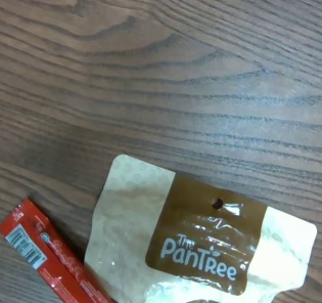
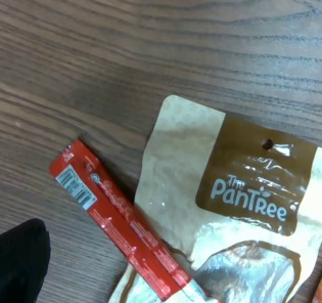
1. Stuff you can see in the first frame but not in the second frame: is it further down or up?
up
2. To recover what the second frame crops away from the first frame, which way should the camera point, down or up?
up
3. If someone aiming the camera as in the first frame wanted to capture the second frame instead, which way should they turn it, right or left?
left
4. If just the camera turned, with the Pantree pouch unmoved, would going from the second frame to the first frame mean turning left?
no
